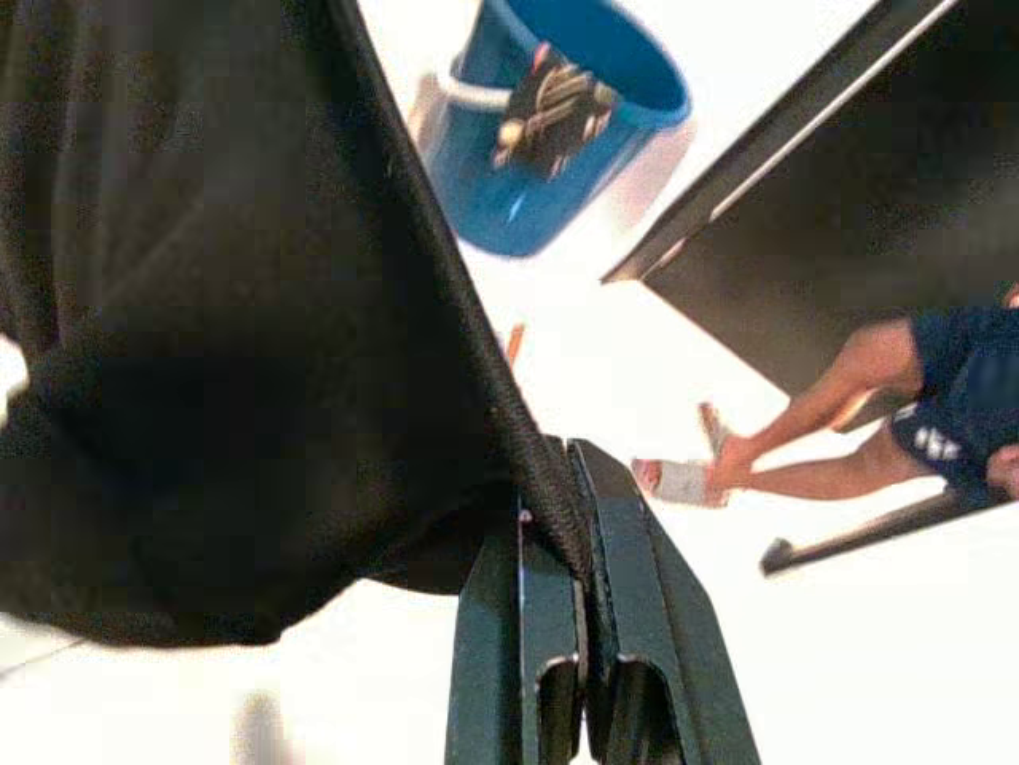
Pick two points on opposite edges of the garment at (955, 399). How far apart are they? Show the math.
Physical span ≈ 25.6 cm
Endpoints: (955, 309), (955, 486)
Span in the image = 486 - 309 = 177 px
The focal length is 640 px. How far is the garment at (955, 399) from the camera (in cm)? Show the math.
Distance from the camera = focal length · physical span / span in the image = 640 · 25.6 / 177 = 92.6 cm
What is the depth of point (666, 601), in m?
0.071
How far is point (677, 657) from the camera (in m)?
0.065
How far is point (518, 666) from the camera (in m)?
0.065
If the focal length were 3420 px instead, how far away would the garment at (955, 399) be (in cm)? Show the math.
Distance from the camera = focal length · physical span / span in the image = 3420 · 25.6 / 177 = 494.6 cm
